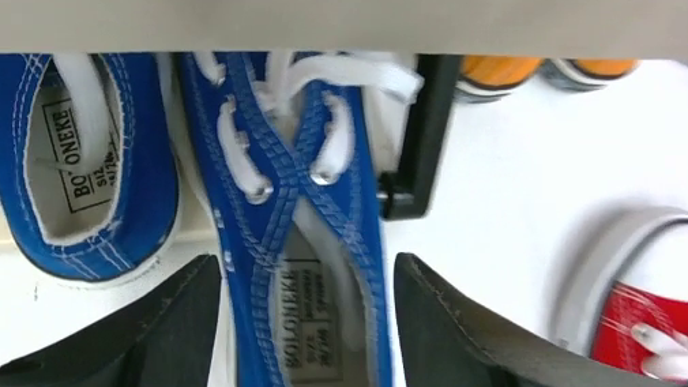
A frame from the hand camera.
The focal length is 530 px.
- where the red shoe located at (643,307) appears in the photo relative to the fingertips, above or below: Below.
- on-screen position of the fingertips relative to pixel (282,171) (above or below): Below.
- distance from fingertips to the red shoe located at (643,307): 20.7 cm.
